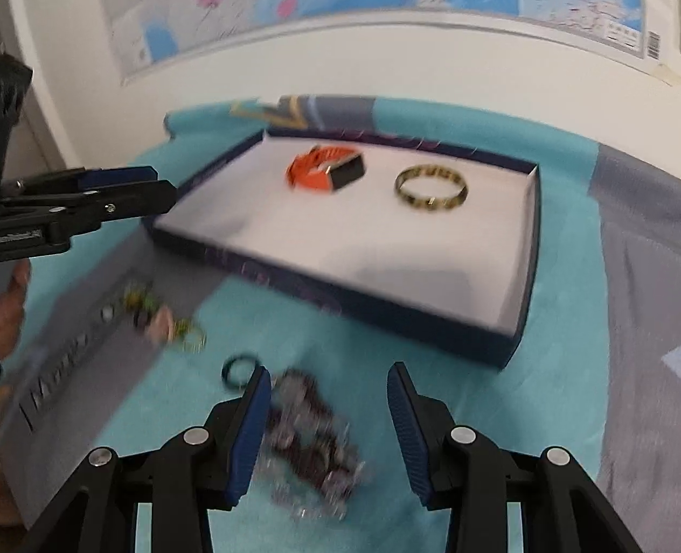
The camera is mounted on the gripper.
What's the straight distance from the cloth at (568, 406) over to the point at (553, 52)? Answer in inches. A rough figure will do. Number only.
12
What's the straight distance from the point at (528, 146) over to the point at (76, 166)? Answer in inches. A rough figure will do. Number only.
59
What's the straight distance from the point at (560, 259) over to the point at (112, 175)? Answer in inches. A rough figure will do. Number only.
13
